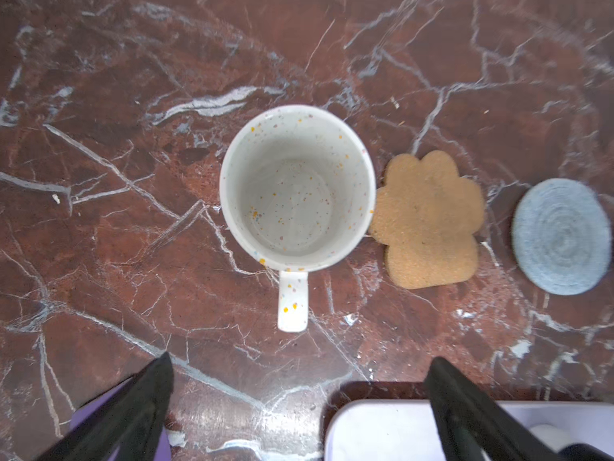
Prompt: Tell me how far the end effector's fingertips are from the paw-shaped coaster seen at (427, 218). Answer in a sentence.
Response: The separation between the fingertips and the paw-shaped coaster seen at (427, 218) measures 21.3 cm.

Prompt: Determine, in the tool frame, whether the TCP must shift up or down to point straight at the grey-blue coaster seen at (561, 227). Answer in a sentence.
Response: In the gripper frame, pointing straight at the grey-blue coaster seen at (561, 227) requires the gripper to move down.

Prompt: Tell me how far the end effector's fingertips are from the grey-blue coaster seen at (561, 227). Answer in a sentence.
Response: The separation between the fingertips and the grey-blue coaster seen at (561, 227) measures 32.2 cm.

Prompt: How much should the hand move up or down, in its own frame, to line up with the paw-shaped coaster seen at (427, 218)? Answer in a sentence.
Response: In the tool frame, the vertical correction needed to align with the paw-shaped coaster seen at (427, 218) is 2.9 cm down.

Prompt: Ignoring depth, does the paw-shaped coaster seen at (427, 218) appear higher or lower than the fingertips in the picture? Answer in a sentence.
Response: The paw-shaped coaster seen at (427, 218) is higher in the picture.

